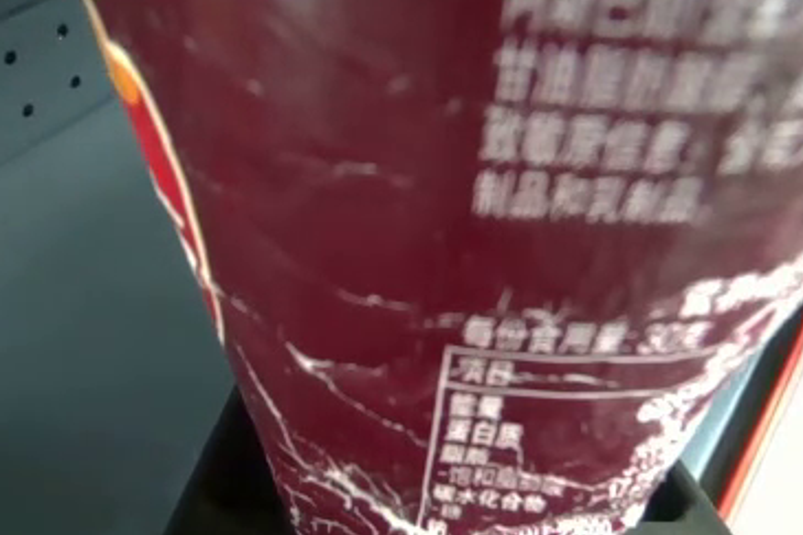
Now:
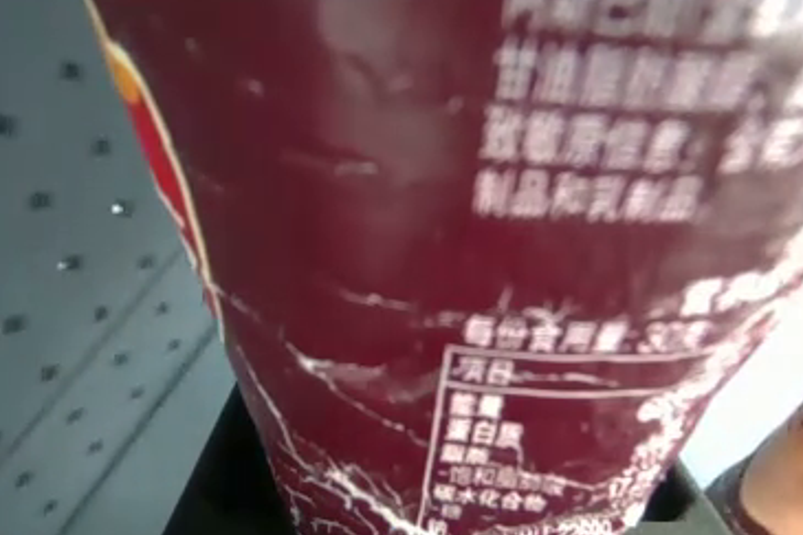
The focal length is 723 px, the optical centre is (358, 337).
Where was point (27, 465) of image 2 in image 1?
[67, 21]
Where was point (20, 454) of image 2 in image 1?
[64, 5]
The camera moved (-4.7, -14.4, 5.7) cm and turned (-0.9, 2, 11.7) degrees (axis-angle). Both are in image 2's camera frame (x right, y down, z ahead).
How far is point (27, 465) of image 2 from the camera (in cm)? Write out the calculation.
In image 1: (67, 21)
Lens distortion: small
Corrected for the turn = (67, 21) rotated by (0.9, -2, -11.7) degrees = (-26, 72)
Disparity in y = 72 - 465 = -393 px
Pixels from centre = 72 - 337 = -265 px
Depth = (focal length * move down - pixels from centre * move ahead) / disparity = (723 * (-14.4) - (-265) * 5.7) / (-393) = (-10411.2 - (-1510.5)) / (-393) = -8900.7 / (-393) = 22.6 cm
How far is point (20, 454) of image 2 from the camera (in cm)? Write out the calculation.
In image 1: (64, 5)
Lens distortion: small
Corrected for the turn = (64, 5) rotated by (0.9, -2, -11.7) degrees = (-32, 56)
Disparity in y = 56 - 454 = -398 px
Pixels from centre = 56 - 337 = -281 px
Depth = (focal length * move down - pixels from centre * move ahead) / disparity = (723 * (-14.4) - (-281) * 5.7) / (-398) = (-10411.2 - (-1601.7)) / (-398) = -8809.5 / (-398) = 22.1 cm
